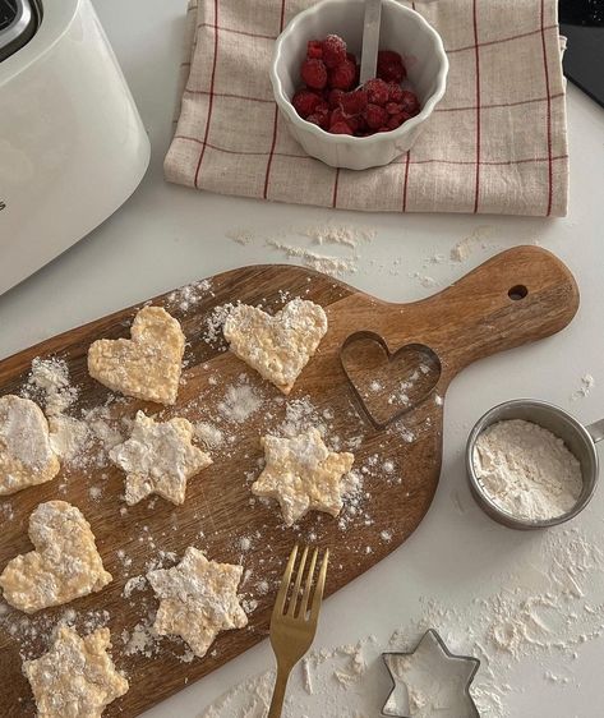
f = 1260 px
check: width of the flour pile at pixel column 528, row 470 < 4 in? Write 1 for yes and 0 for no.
1
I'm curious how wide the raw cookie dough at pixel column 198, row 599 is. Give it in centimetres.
approx. 5.5 cm
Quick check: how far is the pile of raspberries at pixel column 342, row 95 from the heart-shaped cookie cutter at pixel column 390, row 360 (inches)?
approx. 6.9 in
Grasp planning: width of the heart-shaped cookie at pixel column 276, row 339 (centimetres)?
approx. 5.8 cm
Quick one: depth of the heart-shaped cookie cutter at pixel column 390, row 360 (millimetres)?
approx. 779 mm
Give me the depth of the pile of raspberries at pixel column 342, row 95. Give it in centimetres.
approx. 80.9 cm
